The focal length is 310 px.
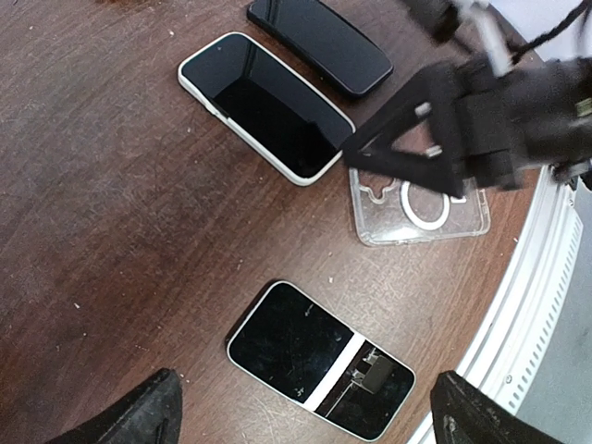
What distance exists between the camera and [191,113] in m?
0.23

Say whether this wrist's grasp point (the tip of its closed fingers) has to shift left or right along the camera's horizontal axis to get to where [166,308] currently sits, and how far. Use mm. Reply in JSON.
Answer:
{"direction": "left", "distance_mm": 98}

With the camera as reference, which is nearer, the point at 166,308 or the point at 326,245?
the point at 166,308

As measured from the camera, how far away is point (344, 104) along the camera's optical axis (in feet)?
0.88

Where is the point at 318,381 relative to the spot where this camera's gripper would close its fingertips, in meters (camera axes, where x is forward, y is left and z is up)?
(0.121, -0.009, -0.059)

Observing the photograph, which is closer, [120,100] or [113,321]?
[113,321]

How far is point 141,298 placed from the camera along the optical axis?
0.648 ft

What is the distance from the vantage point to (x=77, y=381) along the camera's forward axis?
172 millimetres

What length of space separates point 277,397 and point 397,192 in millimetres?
195

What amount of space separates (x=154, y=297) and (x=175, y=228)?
52 millimetres

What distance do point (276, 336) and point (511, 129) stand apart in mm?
191

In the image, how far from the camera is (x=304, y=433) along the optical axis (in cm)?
20.9

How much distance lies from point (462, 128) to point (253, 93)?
0.556 feet

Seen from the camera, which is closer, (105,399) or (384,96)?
(105,399)

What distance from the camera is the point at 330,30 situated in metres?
0.27

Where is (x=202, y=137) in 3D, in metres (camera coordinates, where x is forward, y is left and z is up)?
(0.228, 0.080, 0.074)

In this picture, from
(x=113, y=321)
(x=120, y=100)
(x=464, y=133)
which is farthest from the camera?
(x=120, y=100)

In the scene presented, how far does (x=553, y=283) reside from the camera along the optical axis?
30.6 cm

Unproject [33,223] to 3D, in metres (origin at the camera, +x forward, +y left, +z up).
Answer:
(0.182, 0.213, 0.006)

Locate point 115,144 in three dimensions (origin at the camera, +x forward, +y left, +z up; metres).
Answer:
(0.209, 0.149, 0.068)

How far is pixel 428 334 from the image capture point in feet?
0.82

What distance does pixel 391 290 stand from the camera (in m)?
0.25

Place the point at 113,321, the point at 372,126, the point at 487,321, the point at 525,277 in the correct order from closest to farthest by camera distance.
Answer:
the point at 372,126
the point at 113,321
the point at 487,321
the point at 525,277

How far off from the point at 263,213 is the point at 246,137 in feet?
0.20

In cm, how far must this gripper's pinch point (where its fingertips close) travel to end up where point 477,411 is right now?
5.3

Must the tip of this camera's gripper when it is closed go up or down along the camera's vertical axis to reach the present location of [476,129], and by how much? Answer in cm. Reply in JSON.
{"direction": "up", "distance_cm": 9.8}

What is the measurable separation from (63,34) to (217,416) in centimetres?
38.2
